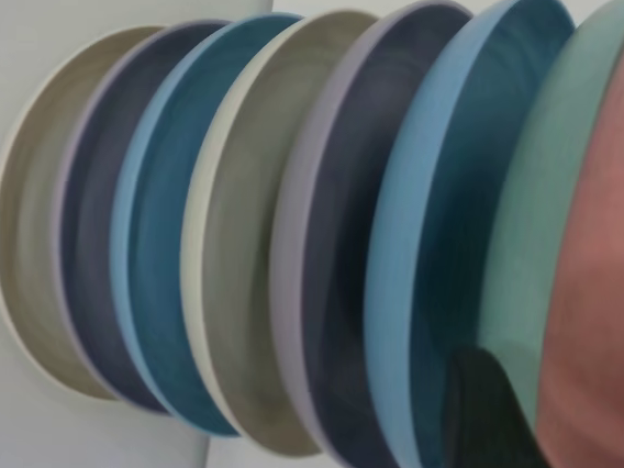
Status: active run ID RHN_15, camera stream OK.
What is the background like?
Plain, pale grey-white surfaces
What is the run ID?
RHN_15
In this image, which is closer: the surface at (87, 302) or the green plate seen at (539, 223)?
the green plate seen at (539, 223)
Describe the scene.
A row of shallow round dishes stands on edge, overlapping one another against a pale background. Their colours include beige, dark purple-grey, blue, green and pinkish red. A dark finger-like shape, probably part of the gripper, shows at the bottom right.
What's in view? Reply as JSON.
["beige dishes", "purple-grey dishes", "blue dishes", "green dish", "pinkish-red dish", "dark gripper finger"]
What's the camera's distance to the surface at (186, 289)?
23.3 cm
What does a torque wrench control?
How tightly a fastener is turned
